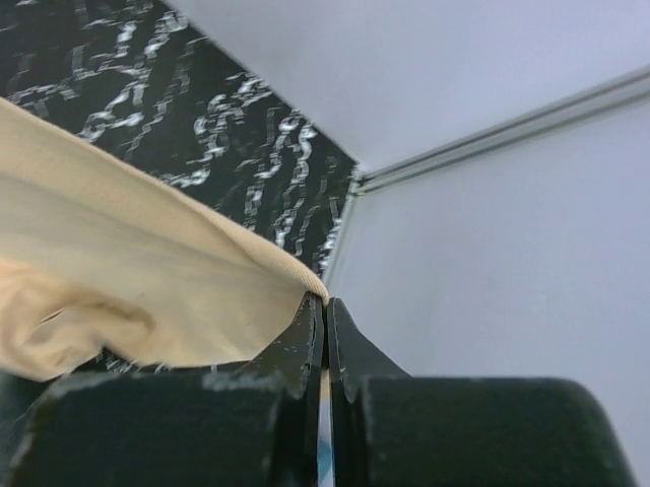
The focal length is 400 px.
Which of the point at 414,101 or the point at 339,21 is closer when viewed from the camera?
the point at 339,21

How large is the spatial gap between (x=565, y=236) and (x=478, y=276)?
0.11 meters

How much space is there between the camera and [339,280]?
0.69 meters

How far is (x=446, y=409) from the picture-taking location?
3.2 centimetres

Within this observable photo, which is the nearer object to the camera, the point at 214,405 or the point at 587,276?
the point at 214,405

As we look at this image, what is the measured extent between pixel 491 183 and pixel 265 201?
33.2 cm

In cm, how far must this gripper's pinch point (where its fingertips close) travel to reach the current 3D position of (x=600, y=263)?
37.1

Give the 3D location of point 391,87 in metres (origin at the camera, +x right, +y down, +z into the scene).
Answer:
(0.090, -0.232, 0.573)

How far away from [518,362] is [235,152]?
0.47 m

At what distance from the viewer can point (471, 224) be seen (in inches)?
21.58

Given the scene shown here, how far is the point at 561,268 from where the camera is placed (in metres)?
0.43

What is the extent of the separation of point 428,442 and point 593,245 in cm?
46.5

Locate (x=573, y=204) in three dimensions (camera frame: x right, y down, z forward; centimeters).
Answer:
(27.8, -4.9, 44.8)

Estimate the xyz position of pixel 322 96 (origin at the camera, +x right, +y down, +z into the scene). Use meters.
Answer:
(-0.011, -0.242, 0.635)

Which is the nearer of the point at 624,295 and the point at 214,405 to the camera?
the point at 214,405

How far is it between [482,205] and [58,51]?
56.5cm

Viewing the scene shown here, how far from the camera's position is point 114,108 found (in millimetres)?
493

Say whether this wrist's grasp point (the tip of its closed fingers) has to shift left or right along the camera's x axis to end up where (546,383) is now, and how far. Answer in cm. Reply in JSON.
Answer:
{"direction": "right", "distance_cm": 2.0}

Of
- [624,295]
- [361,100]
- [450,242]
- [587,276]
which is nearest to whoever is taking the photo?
[624,295]

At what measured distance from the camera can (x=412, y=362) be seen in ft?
1.69

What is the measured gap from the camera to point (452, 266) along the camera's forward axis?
0.54m

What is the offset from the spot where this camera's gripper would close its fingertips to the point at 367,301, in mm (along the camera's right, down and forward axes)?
(62, 67, 487)

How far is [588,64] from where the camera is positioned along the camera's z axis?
0.45 metres

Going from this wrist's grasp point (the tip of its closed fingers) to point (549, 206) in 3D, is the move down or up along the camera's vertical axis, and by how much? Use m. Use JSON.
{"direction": "up", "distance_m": 0.069}

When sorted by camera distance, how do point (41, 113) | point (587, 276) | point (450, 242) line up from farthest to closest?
point (450, 242) → point (41, 113) → point (587, 276)

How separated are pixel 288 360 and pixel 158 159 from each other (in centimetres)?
50.8

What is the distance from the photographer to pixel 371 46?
0.52 meters
